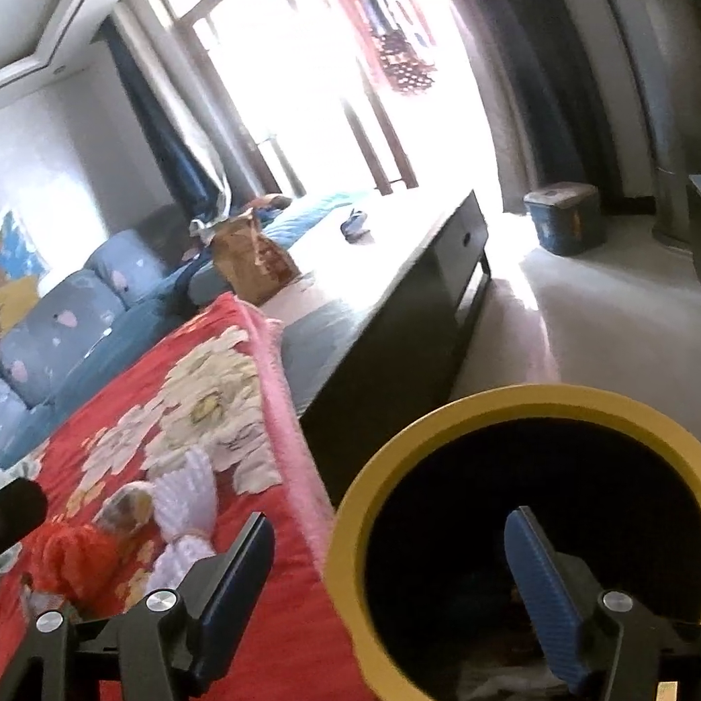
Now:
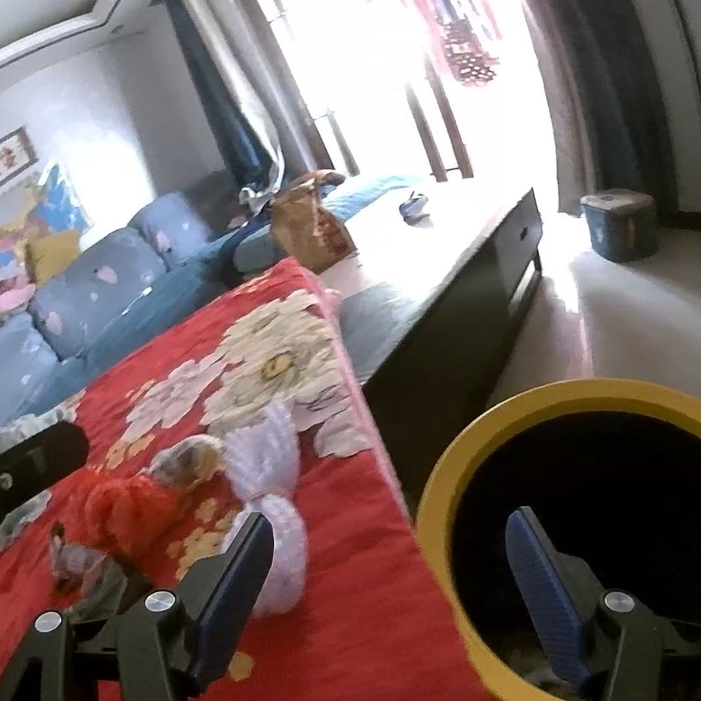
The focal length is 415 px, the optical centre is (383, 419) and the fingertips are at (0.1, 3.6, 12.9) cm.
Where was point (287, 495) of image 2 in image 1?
[204, 535]
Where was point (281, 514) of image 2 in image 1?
[194, 554]
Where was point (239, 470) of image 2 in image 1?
[164, 514]
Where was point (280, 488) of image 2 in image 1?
[196, 529]
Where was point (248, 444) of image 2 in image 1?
[173, 488]
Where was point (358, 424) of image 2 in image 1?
[271, 459]
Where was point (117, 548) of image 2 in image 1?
[72, 593]
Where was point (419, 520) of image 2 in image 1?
[330, 544]
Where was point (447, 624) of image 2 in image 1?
[339, 649]
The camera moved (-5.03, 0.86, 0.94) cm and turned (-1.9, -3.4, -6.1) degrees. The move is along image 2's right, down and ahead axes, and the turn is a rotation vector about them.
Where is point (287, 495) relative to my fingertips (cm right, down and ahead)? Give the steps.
Match in image 1: (204, 535)
Lens distortion: too large to triangulate
Depth by eye ≈ 24.1 cm
Right of the camera ≈ -5.7 cm
Down from the camera ≈ 4.5 cm
From the fingertips = (right, down, depth) - fingertips = (-5.7, 4.5, 24.1) - (0.1, 3.6, 12.9) = (-5.8, 0.9, 11.2) cm
Is that point where the fingertips would close? no
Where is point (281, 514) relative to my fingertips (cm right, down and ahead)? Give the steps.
Match in image 1: (194, 554)
Lens distortion: too large to triangulate
Depth by eye ≈ 20.8 cm
Right of the camera ≈ -5.3 cm
Down from the camera ≈ 5.0 cm
From the fingertips = (right, down, depth) - fingertips = (-5.3, 5.0, 20.8) - (0.1, 3.6, 12.9) = (-5.4, 1.4, 7.9) cm
Is that point where the fingertips would close? no
